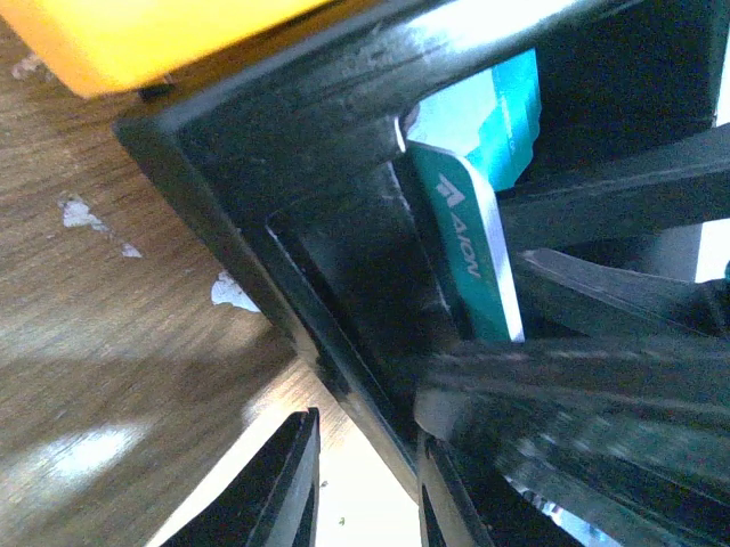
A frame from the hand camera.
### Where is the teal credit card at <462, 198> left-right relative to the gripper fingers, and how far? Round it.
right 1 centimetre

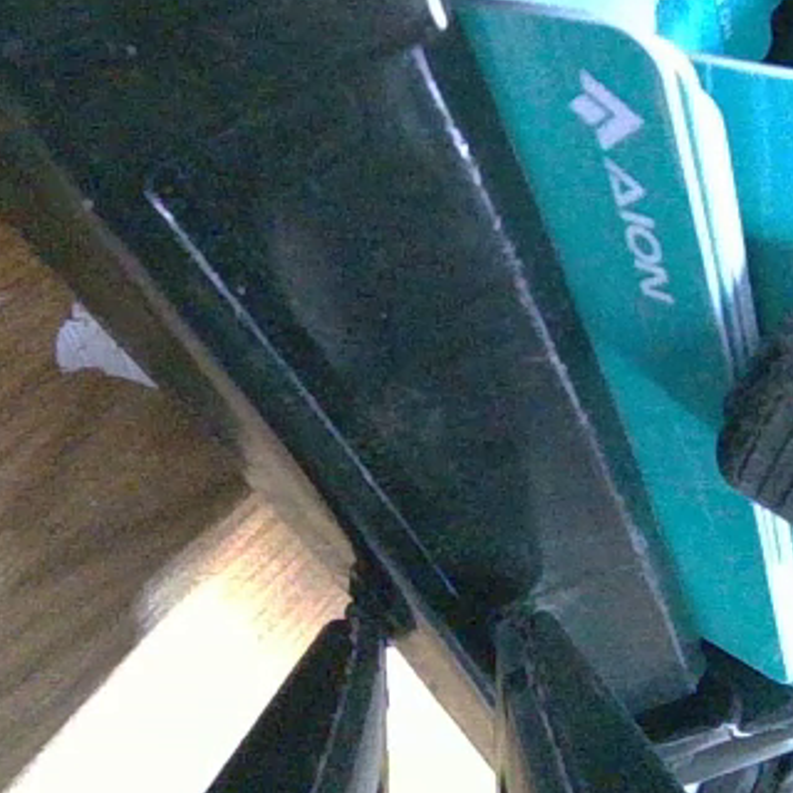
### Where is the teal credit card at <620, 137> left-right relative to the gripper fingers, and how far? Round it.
right 1 centimetre

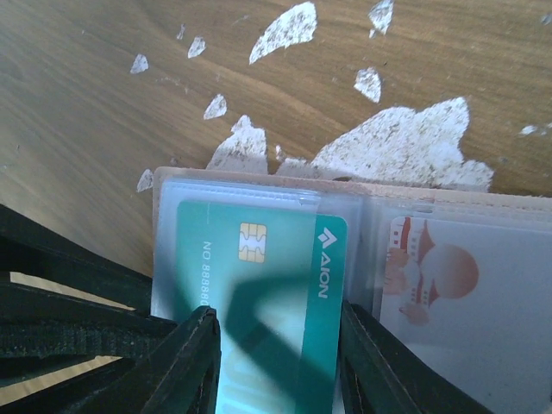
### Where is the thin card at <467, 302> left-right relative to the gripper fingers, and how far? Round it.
right 4 centimetres

